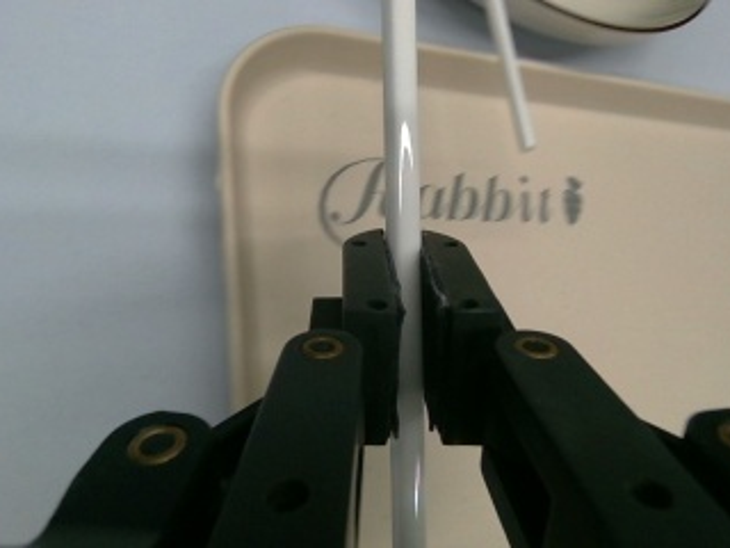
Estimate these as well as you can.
Operator: How far into the scene is the white chopstick at pixel [404, 147], counting from the camera? Report lengths in centimetres. Reply in plain English.
Robot: The distance from the camera to the white chopstick at pixel [404, 147] is 10.5cm.
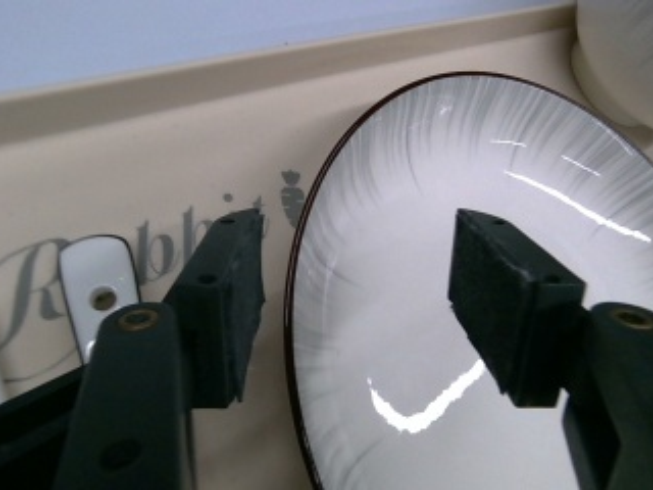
Operator: How far into the scene is the surface at [258, 356], counting from the camera? Report lengths in centimetres. Reply in plain English.
Robot: The distance from the camera to the surface at [258, 356] is 12.8cm.
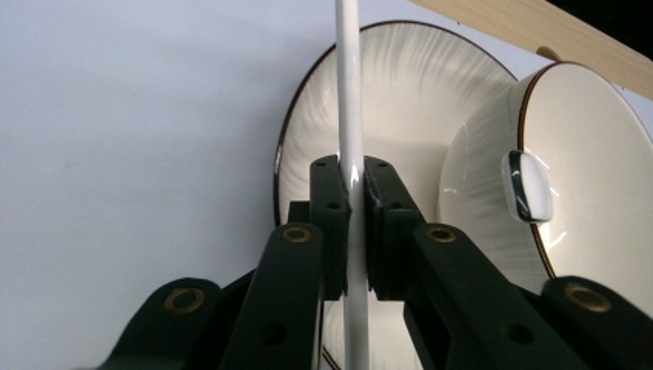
Operator: How far into the scene is the surface at [174, 225], counting from the camera? Report lengths in centimetres. Reply in plain English.
Robot: The distance from the camera to the surface at [174, 225] is 12.5cm.
